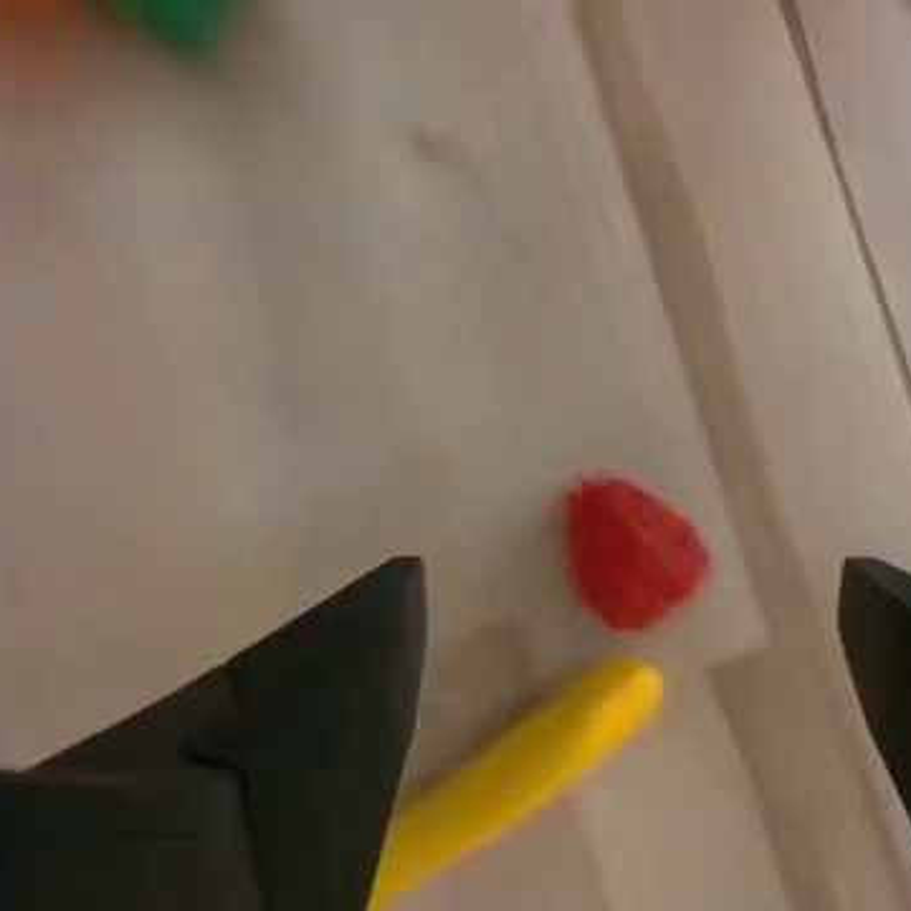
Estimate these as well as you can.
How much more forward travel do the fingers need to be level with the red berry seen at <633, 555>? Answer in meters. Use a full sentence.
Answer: The fingertips would come level with the red berry seen at <633, 555> after a forward move of 0.028 meters.
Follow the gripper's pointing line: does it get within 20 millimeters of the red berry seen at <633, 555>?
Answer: yes
